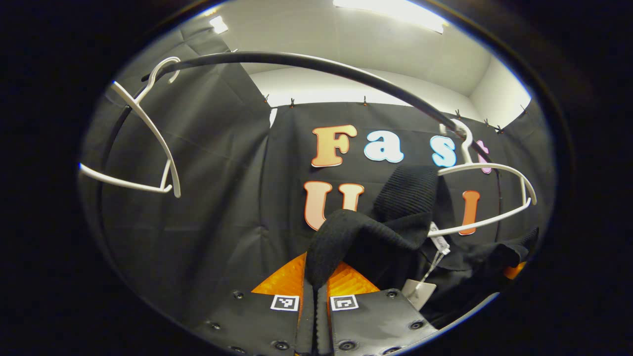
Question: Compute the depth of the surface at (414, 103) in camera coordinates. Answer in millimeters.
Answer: Looks like 154 millimeters.

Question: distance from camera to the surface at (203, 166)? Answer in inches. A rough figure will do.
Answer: That's 23 inches.

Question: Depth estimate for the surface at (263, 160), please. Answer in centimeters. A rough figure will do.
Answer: Somewhere near 103 centimeters.

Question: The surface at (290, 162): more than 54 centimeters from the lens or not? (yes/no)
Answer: Yes

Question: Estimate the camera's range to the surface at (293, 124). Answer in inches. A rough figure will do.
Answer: Estimated at 44 inches.

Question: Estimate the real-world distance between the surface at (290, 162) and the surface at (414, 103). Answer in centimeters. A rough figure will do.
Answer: Roughly 93 centimeters.

